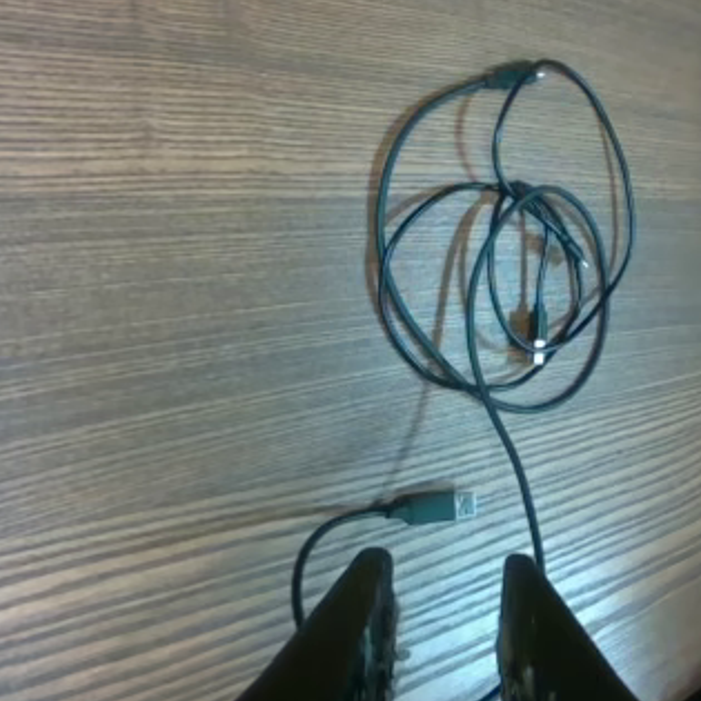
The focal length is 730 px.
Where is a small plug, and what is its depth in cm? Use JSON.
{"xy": [437, 506], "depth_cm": 34.9}
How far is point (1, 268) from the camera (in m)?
0.240
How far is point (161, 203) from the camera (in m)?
0.272
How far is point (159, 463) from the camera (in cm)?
27.5
